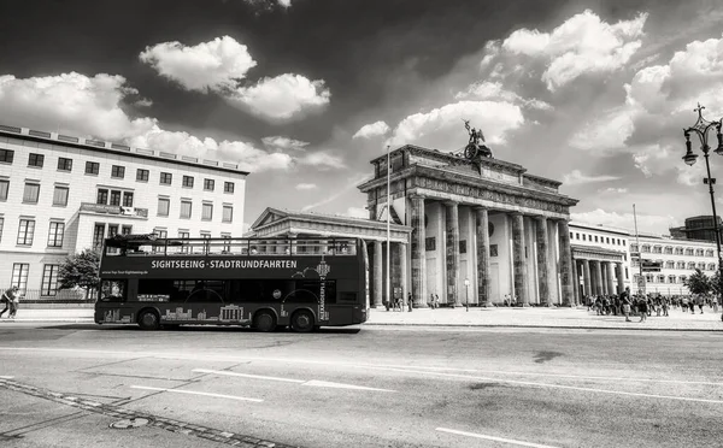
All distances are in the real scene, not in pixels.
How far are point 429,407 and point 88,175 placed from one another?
4938 cm

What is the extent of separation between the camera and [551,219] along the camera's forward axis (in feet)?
209

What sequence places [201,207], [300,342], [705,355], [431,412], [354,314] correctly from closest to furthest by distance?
[431,412], [705,355], [300,342], [354,314], [201,207]

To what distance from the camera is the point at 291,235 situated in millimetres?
36844

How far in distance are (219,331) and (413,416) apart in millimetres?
14894

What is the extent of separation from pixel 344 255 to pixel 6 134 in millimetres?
41510

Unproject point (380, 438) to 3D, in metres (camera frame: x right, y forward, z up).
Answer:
(0.22, 4.97, -2.51)

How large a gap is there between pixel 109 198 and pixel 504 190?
4726 centimetres

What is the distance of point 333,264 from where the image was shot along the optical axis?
61.4 ft

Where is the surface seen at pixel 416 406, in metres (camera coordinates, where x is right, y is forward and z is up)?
(0.82, 6.37, -2.73)

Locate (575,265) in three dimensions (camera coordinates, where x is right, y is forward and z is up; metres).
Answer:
(33.81, 67.38, -6.57)

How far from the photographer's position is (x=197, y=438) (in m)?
5.02

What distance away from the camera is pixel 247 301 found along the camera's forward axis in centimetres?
1880

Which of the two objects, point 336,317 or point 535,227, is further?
point 535,227

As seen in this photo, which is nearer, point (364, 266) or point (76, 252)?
point (364, 266)

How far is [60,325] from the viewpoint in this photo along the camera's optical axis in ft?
71.0

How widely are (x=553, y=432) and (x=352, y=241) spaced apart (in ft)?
46.4

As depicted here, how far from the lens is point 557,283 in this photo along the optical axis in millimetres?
63594

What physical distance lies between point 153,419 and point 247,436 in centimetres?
162

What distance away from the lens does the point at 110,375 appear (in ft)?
28.8

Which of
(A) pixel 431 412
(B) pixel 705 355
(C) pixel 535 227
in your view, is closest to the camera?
(A) pixel 431 412

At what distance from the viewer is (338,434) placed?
5.15 meters

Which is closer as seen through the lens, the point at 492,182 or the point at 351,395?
the point at 351,395
